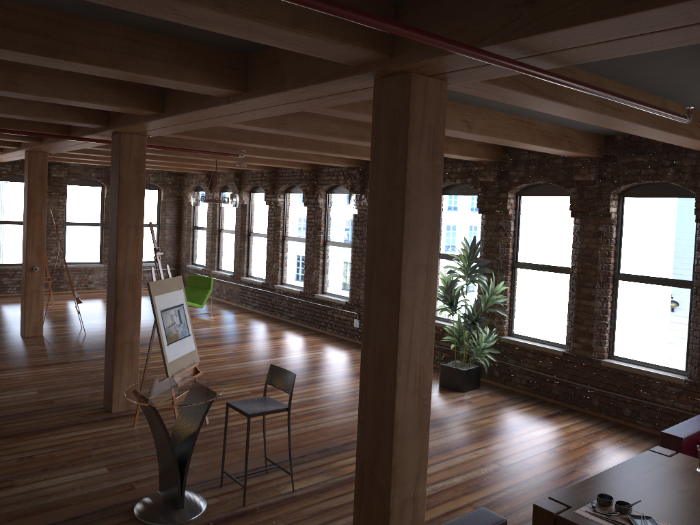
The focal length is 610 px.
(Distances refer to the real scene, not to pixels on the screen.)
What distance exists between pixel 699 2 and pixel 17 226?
50.3 feet

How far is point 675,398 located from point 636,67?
4.25 meters

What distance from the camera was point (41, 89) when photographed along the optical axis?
4694 mm

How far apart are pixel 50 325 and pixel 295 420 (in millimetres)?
6595

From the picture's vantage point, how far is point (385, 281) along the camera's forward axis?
3269mm

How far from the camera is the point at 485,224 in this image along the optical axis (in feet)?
28.5

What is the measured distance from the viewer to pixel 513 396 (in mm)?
7982

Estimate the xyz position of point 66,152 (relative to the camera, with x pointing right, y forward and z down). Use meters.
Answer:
(-4.82, 10.30, -1.40)

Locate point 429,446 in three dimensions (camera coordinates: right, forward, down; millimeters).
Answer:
(806, 6132, 2149)

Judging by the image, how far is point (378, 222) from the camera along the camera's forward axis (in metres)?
3.32

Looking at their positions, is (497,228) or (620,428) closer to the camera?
(620,428)

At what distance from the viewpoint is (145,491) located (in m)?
4.90

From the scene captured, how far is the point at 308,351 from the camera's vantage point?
9.98 metres

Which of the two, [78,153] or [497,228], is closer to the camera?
[497,228]

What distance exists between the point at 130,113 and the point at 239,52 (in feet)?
5.74

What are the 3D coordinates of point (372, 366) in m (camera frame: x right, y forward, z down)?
(0.13, 3.34, 0.73)

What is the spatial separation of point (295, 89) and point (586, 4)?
6.33 ft

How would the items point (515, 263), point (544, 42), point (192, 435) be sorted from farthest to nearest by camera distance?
point (515, 263)
point (192, 435)
point (544, 42)

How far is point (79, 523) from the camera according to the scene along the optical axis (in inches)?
172

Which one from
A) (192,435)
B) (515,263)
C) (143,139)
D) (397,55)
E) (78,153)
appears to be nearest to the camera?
(397,55)

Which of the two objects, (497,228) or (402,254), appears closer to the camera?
(402,254)

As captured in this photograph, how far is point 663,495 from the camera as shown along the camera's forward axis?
13.2 ft

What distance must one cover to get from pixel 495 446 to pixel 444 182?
4224mm
